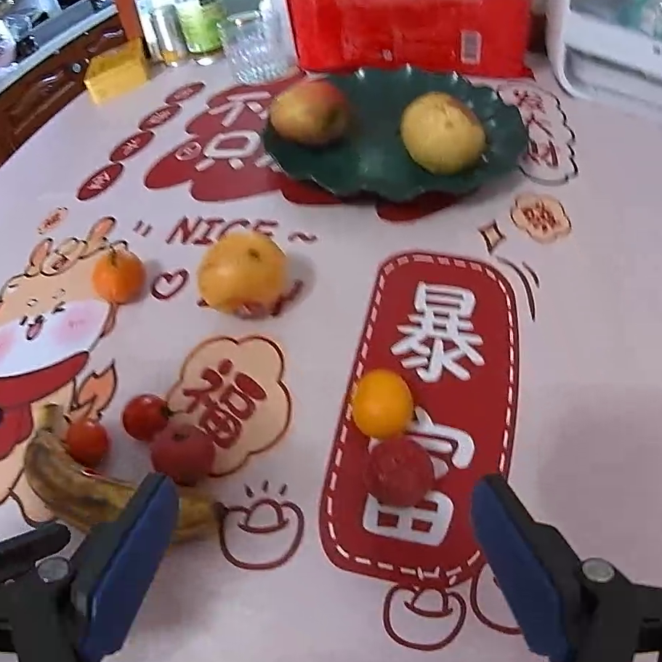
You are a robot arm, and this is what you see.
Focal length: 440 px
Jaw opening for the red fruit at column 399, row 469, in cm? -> About 3.3 centimeters across.
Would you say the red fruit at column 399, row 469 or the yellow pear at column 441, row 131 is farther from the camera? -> That would be the yellow pear.
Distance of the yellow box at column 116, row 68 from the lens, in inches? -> 21.1 inches or so.
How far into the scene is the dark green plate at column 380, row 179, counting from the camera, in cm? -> Close to 33.3 centimeters.
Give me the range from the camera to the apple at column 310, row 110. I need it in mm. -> Maybe 325 millimeters.
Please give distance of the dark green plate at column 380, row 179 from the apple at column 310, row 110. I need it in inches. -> Close to 3.3 inches.
